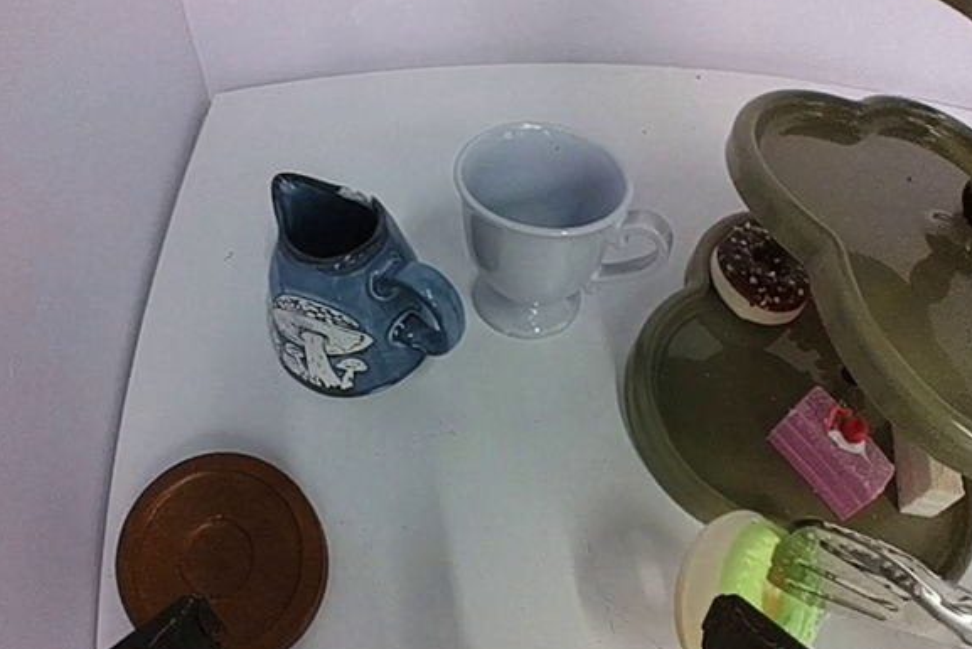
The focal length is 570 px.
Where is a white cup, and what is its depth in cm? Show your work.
Location: (544, 194)
Opposite edges: (484, 133), (588, 290)
Size in pixels = √((588 - 484)² + (290 - 133)²) = 188 px
Actual size ≈ 9.9 cm
Depth = focal length · actual size / size in pixels = 570 · 9.9 / 188 = 30.0 cm
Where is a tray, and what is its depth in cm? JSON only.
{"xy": [713, 380], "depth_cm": 30.4}
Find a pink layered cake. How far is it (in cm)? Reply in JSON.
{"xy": [822, 439], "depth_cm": 24.9}
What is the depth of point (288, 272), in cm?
25.6
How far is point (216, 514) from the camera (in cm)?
25.6
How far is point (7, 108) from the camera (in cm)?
19.5
